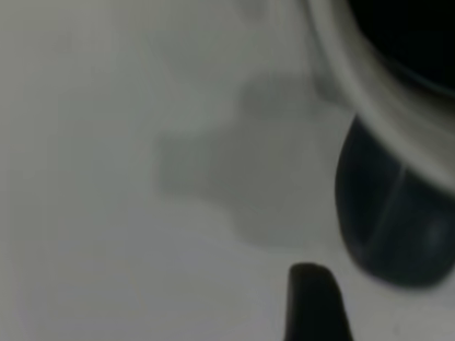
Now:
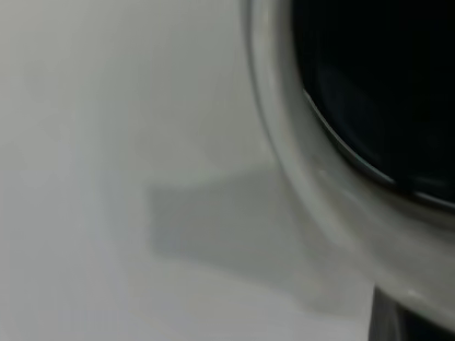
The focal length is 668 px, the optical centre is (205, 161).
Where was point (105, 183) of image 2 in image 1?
out of view
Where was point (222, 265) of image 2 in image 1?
out of view
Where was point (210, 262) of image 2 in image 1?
out of view
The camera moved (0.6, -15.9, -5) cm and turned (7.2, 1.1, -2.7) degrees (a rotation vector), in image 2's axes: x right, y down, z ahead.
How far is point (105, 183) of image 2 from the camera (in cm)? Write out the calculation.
Match in image 1: out of view, so can't triangulate
Depth by eye: about 19.5 cm
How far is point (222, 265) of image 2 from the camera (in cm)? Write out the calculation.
Match in image 1: out of view, so can't triangulate
Depth by eye: about 19.8 cm
